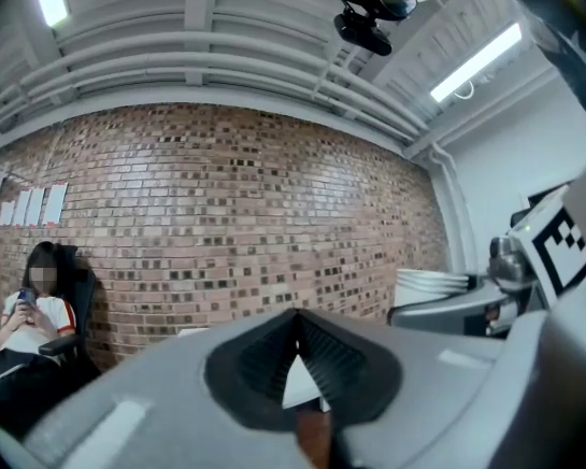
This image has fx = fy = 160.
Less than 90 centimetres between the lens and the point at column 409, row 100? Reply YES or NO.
NO
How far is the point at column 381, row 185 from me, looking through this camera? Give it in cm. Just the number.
144.8
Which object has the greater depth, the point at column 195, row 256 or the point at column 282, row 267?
point at column 282, row 267
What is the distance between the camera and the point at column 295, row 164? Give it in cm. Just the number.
110.5
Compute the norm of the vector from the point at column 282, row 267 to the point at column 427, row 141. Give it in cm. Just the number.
232.3
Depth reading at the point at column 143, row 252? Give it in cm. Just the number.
64.5
